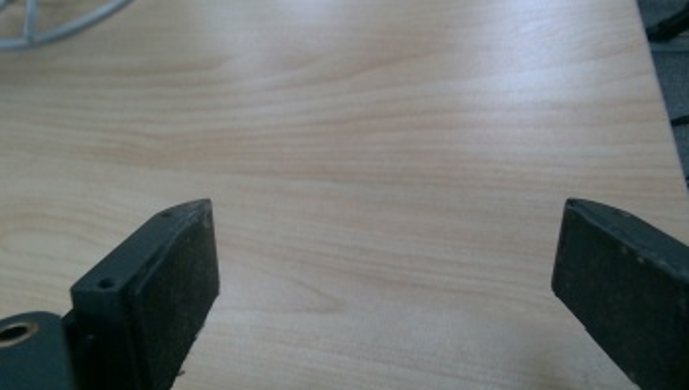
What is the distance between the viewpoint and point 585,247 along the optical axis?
0.08 m

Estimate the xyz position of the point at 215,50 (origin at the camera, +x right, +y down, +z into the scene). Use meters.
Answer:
(-0.074, -0.083, 0.248)

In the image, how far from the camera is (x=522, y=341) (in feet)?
0.39

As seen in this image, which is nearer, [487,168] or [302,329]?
[302,329]

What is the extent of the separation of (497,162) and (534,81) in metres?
0.05

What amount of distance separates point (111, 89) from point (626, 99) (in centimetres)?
25.5

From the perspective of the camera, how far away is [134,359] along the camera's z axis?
6.5 cm

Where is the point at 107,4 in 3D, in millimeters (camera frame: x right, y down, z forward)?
(-168, -135, 306)

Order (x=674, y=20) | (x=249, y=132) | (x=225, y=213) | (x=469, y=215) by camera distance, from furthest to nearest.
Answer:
(x=674, y=20) → (x=249, y=132) → (x=225, y=213) → (x=469, y=215)

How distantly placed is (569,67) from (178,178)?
0.577 feet

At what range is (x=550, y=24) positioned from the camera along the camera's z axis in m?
0.20

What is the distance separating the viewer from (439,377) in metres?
0.12

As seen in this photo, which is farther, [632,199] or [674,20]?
[674,20]

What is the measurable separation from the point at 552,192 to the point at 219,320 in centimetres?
12.0

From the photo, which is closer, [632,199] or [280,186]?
[632,199]

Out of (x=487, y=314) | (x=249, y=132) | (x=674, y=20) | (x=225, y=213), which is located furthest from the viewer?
(x=674, y=20)

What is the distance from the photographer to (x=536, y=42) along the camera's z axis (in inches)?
7.81

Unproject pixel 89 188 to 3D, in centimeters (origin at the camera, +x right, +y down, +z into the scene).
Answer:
(-11.4, -0.3, 19.3)

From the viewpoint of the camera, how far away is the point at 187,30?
10.60 inches

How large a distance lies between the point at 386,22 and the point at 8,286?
21.0 cm

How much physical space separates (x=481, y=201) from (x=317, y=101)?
9.2 centimetres

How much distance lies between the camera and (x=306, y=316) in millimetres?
135

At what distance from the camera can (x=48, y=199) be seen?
0.635 feet
